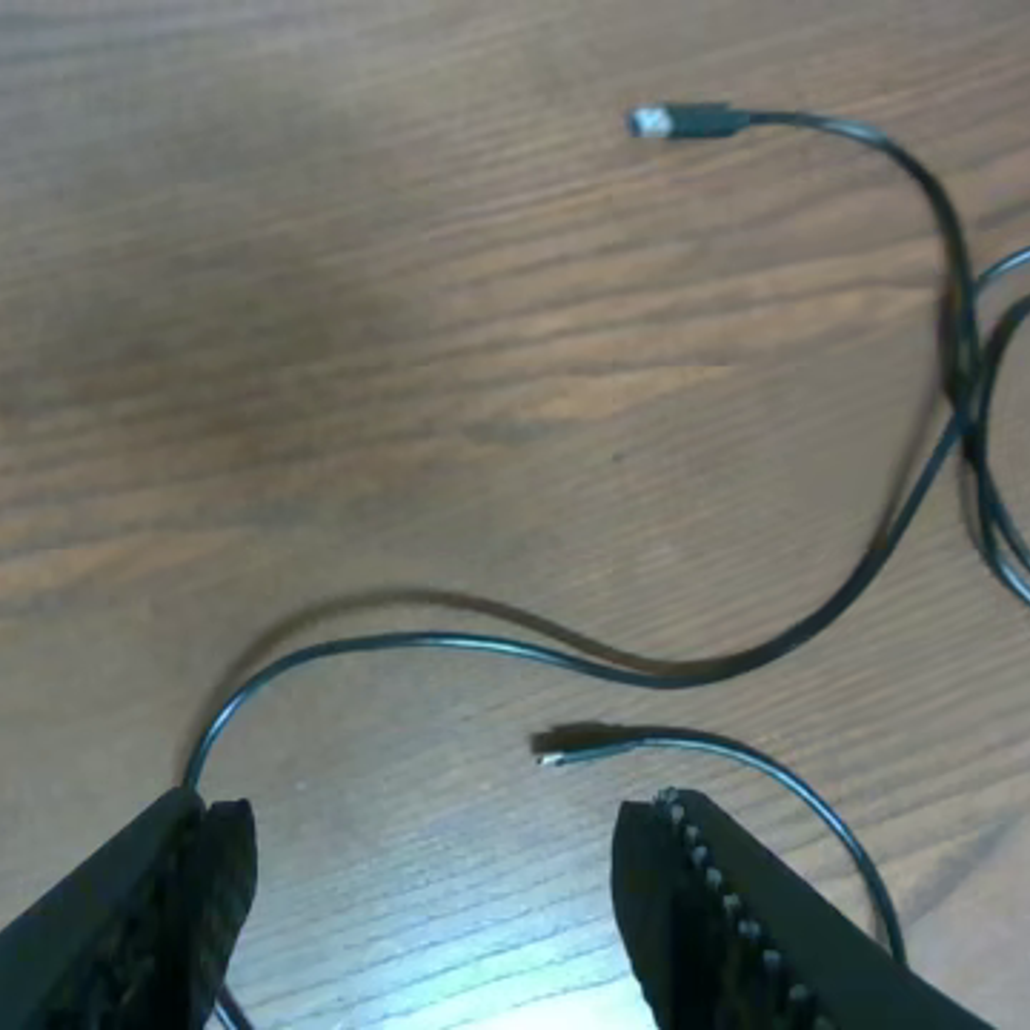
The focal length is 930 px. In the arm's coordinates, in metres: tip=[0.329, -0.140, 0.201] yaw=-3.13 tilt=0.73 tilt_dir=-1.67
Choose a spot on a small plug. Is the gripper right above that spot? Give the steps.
Small plug: at (662, 118)
Spot straight below the gripper: (371, 791)
Gap right in the picture ≈ 0.107 m
Gap up in the picture ≈ 0.253 m
Picture right, in the arm's axes = (cos(yaw), sin(yaw)) = (cos(-3.13), sin(-3.13)) = (-1.000, -0.012)
Picture up, in the arm's axes = (-sin(yaw), cos(yaw)) = (0.012, -1.000)
Move = gap right * picture right + gap up * picture up = 0.107 * (-1.000, -0.012) + 0.253 * (0.012, -1.000) = (-0.104, -0.254) m
Target = tip + move = (0.329, -0.140) + (-0.104, -0.254) = (0.225, -0.394) m
Distance to move = sqrt((-0.104)^2 + (-0.254)^2) = 0.274 m
Lined up (within 0.02 m)? 0.274 >= 0.02, so no
